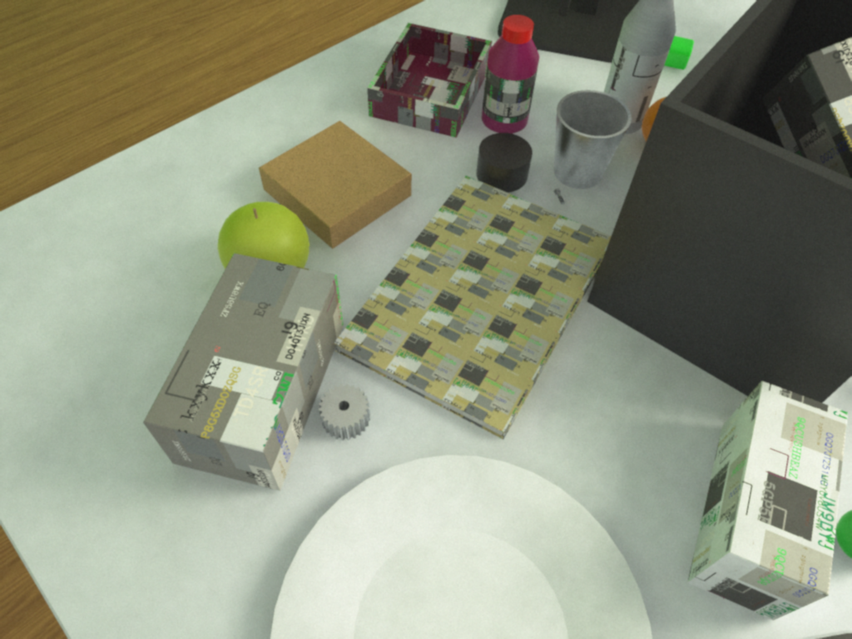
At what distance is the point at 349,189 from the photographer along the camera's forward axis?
25.70 inches

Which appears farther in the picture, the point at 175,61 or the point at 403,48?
the point at 175,61

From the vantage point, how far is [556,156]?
693 mm

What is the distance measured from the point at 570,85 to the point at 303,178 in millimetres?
355

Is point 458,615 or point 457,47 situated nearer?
point 458,615

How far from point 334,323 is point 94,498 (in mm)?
225

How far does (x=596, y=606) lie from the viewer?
46.1 centimetres

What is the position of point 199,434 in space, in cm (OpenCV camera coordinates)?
(-15.4, 7.8, 45.9)

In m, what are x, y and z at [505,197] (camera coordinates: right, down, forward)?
(0.080, -0.122, 0.677)

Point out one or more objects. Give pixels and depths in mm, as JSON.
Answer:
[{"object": "bottle", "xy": [510, 77], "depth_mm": 692}, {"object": "cup", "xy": [583, 151], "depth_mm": 654}]

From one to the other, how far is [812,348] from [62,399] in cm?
58.4

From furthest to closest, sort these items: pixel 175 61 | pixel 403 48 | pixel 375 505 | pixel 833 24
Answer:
pixel 175 61, pixel 403 48, pixel 833 24, pixel 375 505

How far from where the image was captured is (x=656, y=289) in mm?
554

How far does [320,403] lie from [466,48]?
489mm

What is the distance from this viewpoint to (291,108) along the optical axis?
76.8 cm

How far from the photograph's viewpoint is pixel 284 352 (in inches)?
19.58

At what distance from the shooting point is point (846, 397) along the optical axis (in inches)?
22.48

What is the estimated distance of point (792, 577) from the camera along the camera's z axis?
41.2cm
